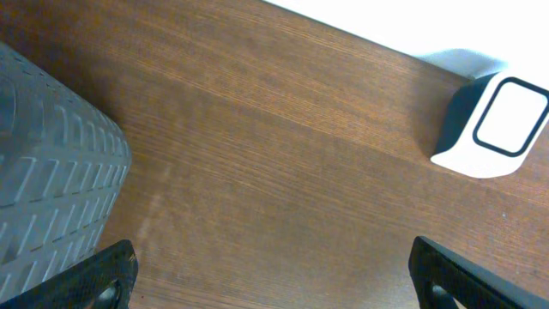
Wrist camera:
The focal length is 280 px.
Depth-wise, which is further back, pixel (x=85, y=252) or pixel (x=240, y=220)? pixel (x=240, y=220)
From pixel (x=240, y=220), how far is pixel (x=376, y=190), in mm? 191 mm
What's the distance from my viewpoint to pixel (x=380, y=86), in mm? 401 mm
I'd like the distance from the camera to pixel (x=144, y=211). I need it in mm. 352 mm
How much distance separates the camera from pixel (x=376, y=190), in mm? 388 mm
